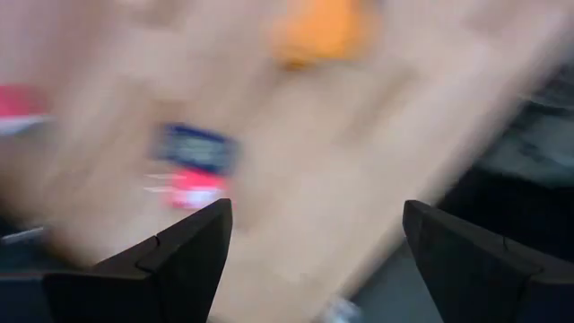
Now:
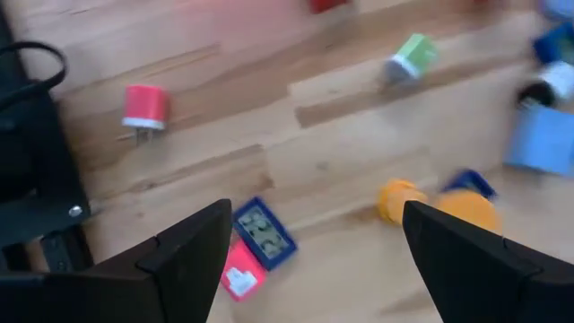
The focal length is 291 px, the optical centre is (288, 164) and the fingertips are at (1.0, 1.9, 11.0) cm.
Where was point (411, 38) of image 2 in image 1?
out of view
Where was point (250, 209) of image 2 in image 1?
[179, 136]
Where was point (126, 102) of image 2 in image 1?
out of view
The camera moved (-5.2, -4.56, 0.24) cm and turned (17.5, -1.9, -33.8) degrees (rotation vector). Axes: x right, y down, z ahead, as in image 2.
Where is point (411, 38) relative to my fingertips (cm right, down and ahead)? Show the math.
In image 1: out of view, so can't triangulate
Depth by eye ≈ 25.5 cm
Right of the camera = (x − centre x) × depth ÷ focal length = (411 − 288) × 25.5 ÷ 291 = 10.8 cm
Down from the camera = (y − centre y) × depth ÷ focal length = (38 − 164) × 25.5 ÷ 291 = -11.0 cm
From the fingertips = (right, down, depth) − fingertips = (10.8, -11.0, 25.5) − (1.0, 1.9, 11.0) = (9.8, -12.9, 14.5) cm
Is that point where the fingertips would close? no
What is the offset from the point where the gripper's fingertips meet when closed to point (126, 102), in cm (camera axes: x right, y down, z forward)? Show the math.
In image 1: out of view, so can't triangulate
Depth by eye ≈ 24.0 cm
Right of the camera = (x − centre x) × depth ÷ focal length = (126 − 288) × 24.0 ÷ 291 = -13.4 cm
Down from the camera = (y − centre y) × depth ÷ focal length = (102 − 164) × 24.0 ÷ 291 = -5.1 cm
From the fingertips = (right, down, depth) − fingertips = (-13.4, -5.1, 24.0) − (1.0, 1.9, 11.0) = (-14.4, -7.0, 13.0) cm
Is that point where the fingertips would close? no
